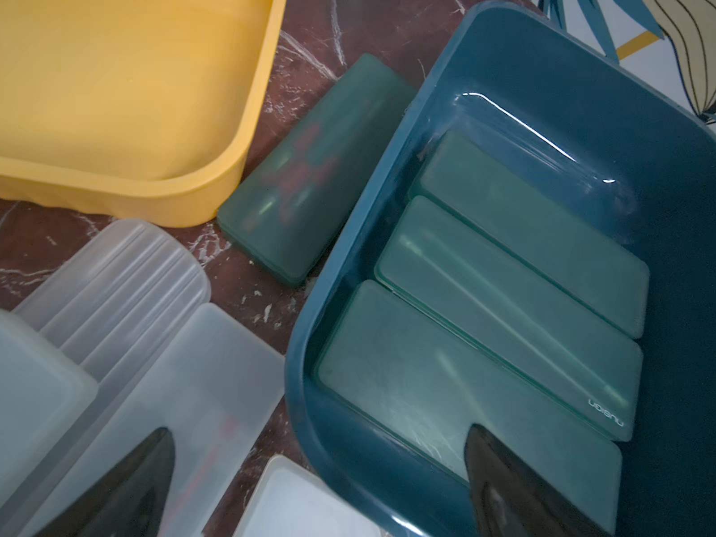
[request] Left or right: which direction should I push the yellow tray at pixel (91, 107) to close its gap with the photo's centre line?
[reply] right
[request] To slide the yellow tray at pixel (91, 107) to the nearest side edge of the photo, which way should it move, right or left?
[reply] left
